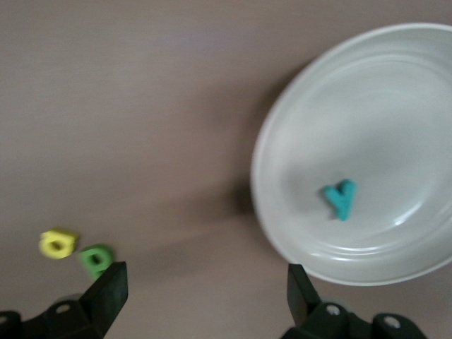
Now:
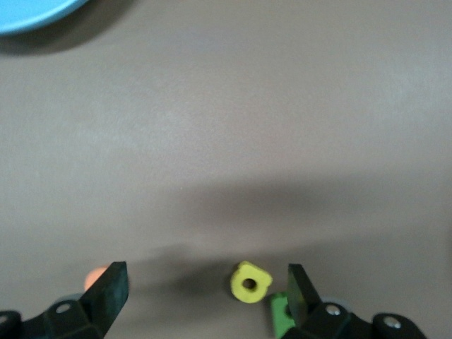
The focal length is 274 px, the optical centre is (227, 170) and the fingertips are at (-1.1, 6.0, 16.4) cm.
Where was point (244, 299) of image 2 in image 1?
[53, 256]
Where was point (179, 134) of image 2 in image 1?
out of view
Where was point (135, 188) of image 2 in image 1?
out of view
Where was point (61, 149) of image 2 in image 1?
out of view
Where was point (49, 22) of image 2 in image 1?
out of view
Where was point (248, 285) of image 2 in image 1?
[55, 246]
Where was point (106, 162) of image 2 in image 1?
out of view
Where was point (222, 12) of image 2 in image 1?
out of view
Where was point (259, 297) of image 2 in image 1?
[67, 254]
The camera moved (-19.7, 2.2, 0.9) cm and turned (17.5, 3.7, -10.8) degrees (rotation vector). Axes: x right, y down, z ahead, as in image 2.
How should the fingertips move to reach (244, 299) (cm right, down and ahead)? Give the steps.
In image 1: (53, 256)
Lens distortion: small
With the camera's turn undone = (53, 256) rotated by (-17.5, -3.7, 10.8) degrees = (-26, 322)
Disparity in x = -26 - 244 = -270 px
Pixels from centre = -26 - 227 = -253 px
Depth = (focal length × move right - pixels from centre × move ahead) / disparity = (274 × (-19.7) - (-253) × 0.9) / (-270) = (-5397.8 - (-227.7)) / (-270) = -5170.1 / (-270) = 19.1 cm
Right of the camera = (x - centre x) × depth / focal length = (244 - 227) × 19.1 / 274 = 1.2 cm
Down from the camera = (y - centre y) × depth / focal length = (299 - 170) × 19.1 / 274 = 9.0 cm
Offset = (right, down, depth) - fingertips = (1.2, 9.0, 19.1) - (-1.1, 6.0, 16.4) = (2.3, 3.0, 2.7) cm
Between the fingers? no
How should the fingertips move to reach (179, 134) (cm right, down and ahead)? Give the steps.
In image 1: out of view, so can't triangulate
Depth by eye ≈ 19.3 cm
Right of the camera = (x - centre x) × depth / focal length = (179 - 227) × 19.3 / 274 = -3.4 cm
Down from the camera = (y - centre y) × depth / focal length = (134 - 170) × 19.3 / 274 = -2.5 cm
Offset = (right, down, depth) - fingertips = (-3.4, -2.5, 19.3) - (-1.1, 6.0, 16.4) = (-2.3, -8.5, 2.9) cm
Between the fingers? no
